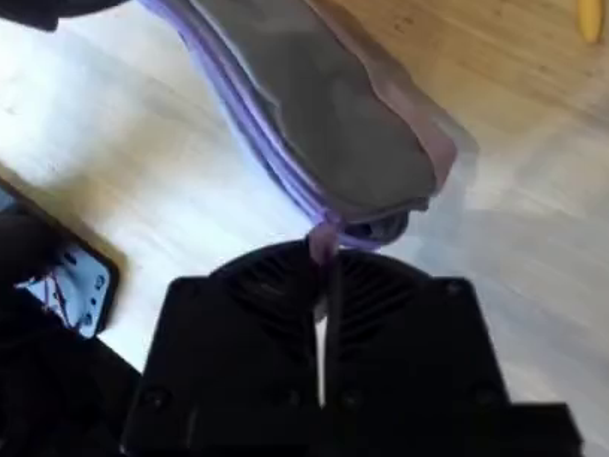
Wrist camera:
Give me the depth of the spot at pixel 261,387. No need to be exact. Estimated at 12 cm.
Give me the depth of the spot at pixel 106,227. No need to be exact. Estimated at 45 cm.
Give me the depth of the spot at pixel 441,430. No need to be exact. Estimated at 10 cm.
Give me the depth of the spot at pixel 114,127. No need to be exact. Estimated at 43 cm.
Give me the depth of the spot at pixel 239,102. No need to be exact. Estimated at 25 cm.
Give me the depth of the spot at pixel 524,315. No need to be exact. Estimated at 31 cm.
